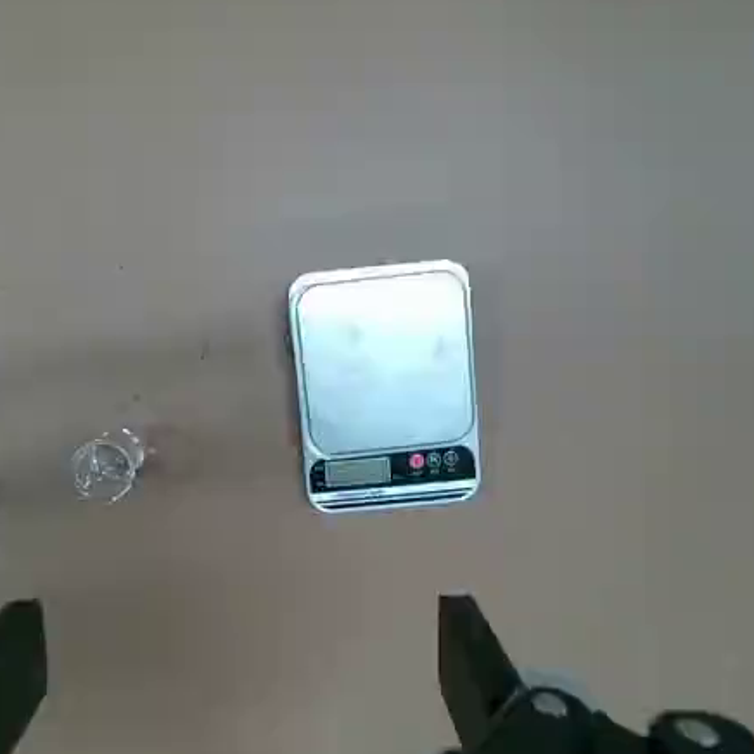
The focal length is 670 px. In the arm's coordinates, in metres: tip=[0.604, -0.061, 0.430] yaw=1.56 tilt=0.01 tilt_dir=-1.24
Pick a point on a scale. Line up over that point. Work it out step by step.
Scale: pixel (383, 336)
Going straight down, the gripper lands at: (279, 372)
Gap right in the picture ≈ 0.083 m
Gap up in the picture ≈ 0.032 m
Picture right, in the arm's axes = (cos(yaw), sin(yaw)) = (cos(1.56), sin(1.56)) = (0.011, 1.000)
Picture up, in the arm's axes = (-sin(yaw), cos(yaw)) = (-1.000, 0.011)
Move = gap right · picture right + gap up · picture up = 0.083 · (0.011, 1.000) + 0.032 · (-1.000, 0.011) = (-0.031, 0.083) m
Goal = tip + move = (0.604, -0.061) + (-0.031, 0.083) = (0.573, 0.022) m
Length of the move = √((-0.031)² + 0.083²) = 0.089 m
Lined up before the move (within 0.02 m)? 0.089 ≥ 0.02, so no
